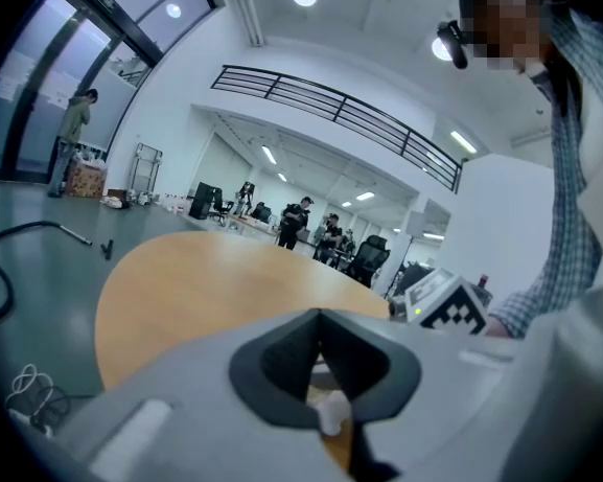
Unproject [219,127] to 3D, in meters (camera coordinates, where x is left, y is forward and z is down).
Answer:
(2.052, 3.121, -2.773)

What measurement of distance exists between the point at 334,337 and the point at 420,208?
3268 millimetres

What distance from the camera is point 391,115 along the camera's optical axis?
2239 millimetres

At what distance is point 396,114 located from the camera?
7.303ft

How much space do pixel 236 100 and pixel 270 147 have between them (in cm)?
140.9

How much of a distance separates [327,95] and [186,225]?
12.106 feet

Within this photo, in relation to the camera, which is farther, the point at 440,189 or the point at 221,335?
the point at 440,189

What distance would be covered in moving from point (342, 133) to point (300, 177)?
6.658 ft

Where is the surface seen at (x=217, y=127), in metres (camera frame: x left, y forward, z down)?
(2.098, 3.099, -2.764)

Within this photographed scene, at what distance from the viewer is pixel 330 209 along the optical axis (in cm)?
461.0

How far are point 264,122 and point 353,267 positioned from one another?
2.899m

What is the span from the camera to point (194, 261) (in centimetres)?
38.8

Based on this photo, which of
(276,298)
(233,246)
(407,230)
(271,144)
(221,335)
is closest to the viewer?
(221,335)

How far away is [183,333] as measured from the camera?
0.629 ft

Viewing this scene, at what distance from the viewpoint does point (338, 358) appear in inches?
3.27

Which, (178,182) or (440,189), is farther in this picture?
(178,182)

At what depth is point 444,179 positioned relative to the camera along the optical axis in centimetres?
239.2

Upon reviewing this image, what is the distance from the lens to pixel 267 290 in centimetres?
42.2

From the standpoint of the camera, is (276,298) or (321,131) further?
(321,131)

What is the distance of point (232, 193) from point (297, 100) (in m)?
3.192

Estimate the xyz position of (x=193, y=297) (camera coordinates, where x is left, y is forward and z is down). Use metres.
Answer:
(0.211, 0.271, 0.112)

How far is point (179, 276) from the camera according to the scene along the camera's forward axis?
0.303 metres

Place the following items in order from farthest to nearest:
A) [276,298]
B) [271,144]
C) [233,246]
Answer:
[271,144] > [233,246] > [276,298]
